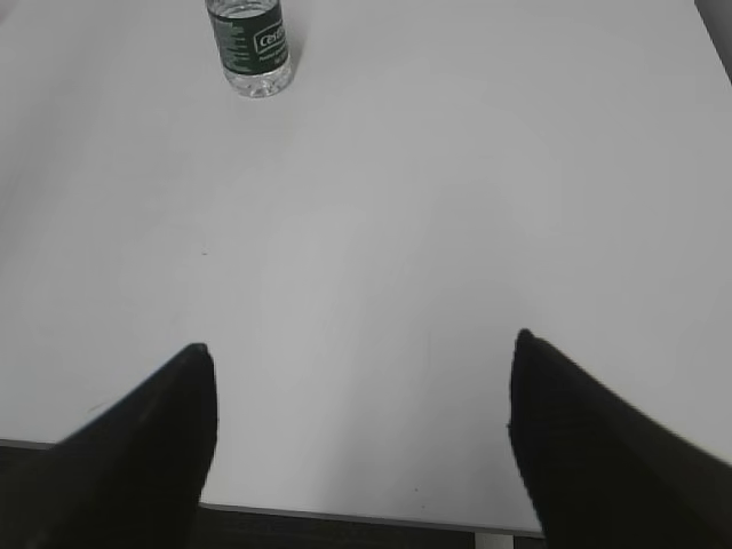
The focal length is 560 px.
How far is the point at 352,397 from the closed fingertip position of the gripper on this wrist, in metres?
0.236

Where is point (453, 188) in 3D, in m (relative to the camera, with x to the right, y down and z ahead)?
(0.067, -0.052, 0.445)

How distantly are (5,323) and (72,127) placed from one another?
190mm

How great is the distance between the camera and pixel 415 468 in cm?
32.4

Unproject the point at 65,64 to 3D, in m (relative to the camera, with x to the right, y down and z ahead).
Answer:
(-0.288, -0.180, 0.538)

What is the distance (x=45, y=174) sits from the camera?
457mm

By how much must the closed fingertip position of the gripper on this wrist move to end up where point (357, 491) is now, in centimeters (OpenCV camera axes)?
(-0.5, 10.8, 19.6)

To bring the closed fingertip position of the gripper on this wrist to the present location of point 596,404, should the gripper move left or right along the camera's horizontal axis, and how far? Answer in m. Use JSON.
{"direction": "right", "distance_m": 0.037}

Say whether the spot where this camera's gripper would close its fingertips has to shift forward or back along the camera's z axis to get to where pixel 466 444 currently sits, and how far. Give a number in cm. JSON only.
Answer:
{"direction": "forward", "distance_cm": 21.0}

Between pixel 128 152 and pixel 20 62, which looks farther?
pixel 20 62

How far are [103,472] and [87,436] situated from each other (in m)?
0.012

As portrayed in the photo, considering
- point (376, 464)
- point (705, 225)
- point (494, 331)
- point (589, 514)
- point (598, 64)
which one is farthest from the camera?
point (598, 64)

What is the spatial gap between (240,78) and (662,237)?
14.34 inches

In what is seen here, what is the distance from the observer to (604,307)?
1.254 feet

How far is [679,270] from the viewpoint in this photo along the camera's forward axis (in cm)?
39.8

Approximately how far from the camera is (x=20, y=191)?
447 millimetres

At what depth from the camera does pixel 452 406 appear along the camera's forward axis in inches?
13.55

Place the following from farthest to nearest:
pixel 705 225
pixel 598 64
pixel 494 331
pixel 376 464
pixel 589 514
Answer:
pixel 598 64, pixel 705 225, pixel 494 331, pixel 376 464, pixel 589 514

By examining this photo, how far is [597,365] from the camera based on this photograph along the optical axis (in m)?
0.359

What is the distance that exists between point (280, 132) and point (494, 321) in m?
0.245

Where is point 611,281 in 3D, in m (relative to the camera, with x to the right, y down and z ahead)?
(0.169, 0.019, 0.394)

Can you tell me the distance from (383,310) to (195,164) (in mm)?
206

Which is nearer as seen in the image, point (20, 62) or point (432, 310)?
point (432, 310)

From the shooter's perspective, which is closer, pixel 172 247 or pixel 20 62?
pixel 172 247

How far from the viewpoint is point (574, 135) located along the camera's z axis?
18.81 inches

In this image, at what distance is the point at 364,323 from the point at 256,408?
0.088 metres

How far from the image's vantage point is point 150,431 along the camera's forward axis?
8.6cm
